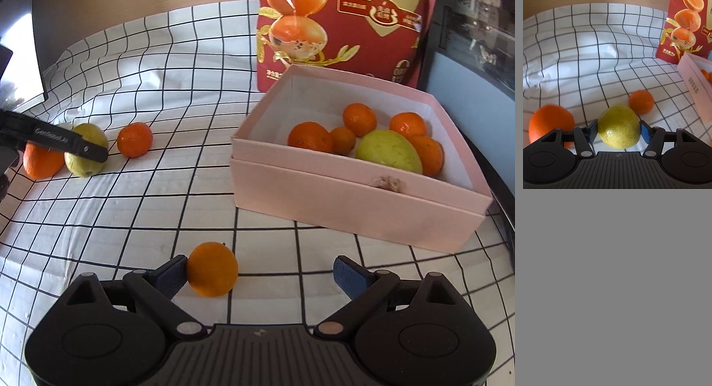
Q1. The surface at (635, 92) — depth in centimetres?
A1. About 19.0cm from the camera.

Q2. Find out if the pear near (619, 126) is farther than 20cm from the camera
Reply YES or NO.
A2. NO

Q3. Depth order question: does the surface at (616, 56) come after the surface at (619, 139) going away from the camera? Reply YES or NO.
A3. YES

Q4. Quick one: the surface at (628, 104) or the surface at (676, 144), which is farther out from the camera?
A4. Probably the surface at (628, 104).

